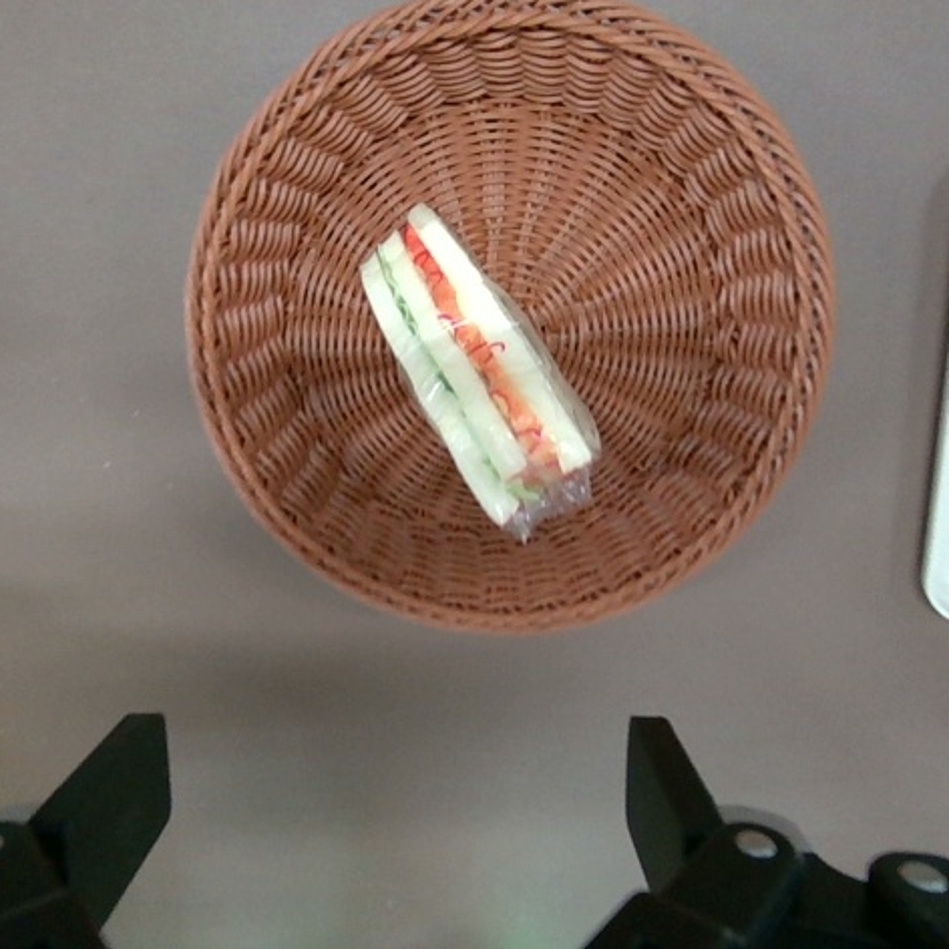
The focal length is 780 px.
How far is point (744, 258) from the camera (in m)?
0.36
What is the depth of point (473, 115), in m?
0.36
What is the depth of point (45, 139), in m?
0.37
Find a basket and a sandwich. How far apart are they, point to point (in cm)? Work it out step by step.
Basket: pixel (698, 266), depth: about 37.7 cm
Sandwich: pixel (475, 376), depth: about 31.4 cm
Difference across the image: about 12.6 cm
Depth difference = 37.7 - 31.4 = 6.3 cm
Total distance = sqrt(difference across the image^2 + depth difference^2) = sqrt(12.6^2 + 6.3^2) = 14.1 cm
